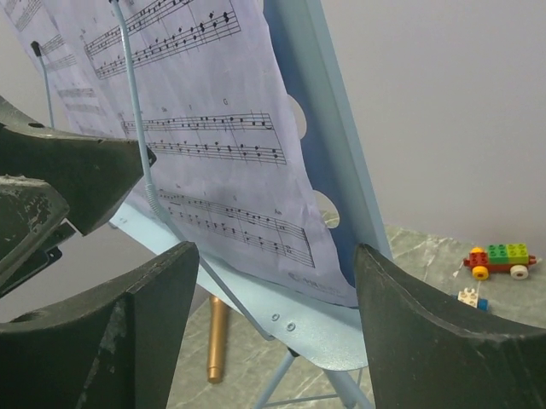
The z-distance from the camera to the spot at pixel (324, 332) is 0.178 meters.
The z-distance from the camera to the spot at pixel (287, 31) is 0.112 meters.
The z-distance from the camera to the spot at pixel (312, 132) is 0.129 meters.
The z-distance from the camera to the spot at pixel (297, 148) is 0.139 meters.
